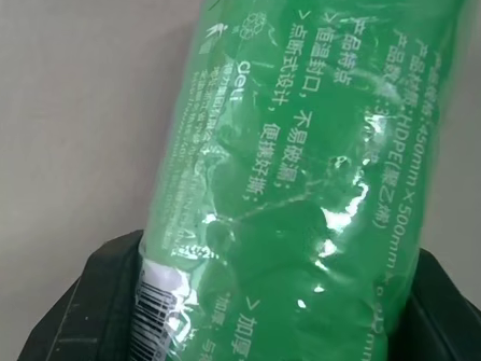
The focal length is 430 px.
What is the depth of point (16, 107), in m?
0.11
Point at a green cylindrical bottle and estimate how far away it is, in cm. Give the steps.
Pixel: (281, 248)
Edges: (159, 179), (419, 239)
Size in the image = sqrt((419 - 159)^2 + (239 - 179)^2) = 267 px
Actual size ≈ 4.3 cm
Depth = focal length * actual size / size in the image = 430 * 4.3 / 267 = 6.9 cm
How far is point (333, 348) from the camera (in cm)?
6.2
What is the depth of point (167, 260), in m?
0.07
